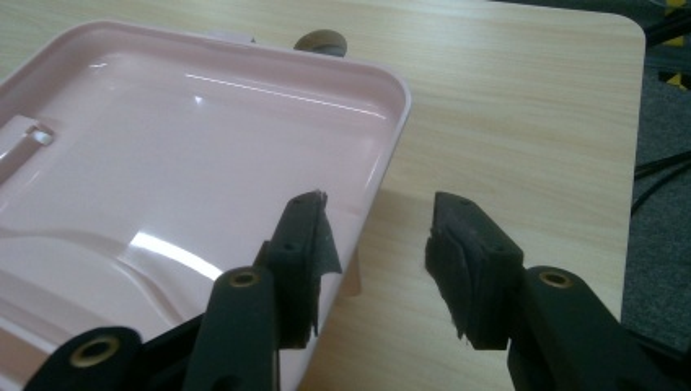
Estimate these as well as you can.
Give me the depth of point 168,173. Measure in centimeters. 20.8 cm, roughly.
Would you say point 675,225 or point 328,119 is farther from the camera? Point 675,225 is more distant.
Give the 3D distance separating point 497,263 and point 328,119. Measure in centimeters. They're about 15.5 cm apart.
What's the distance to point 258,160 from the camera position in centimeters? Somewhere near 20.5 cm.
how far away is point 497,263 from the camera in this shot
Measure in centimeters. Maybe 7.0 cm.
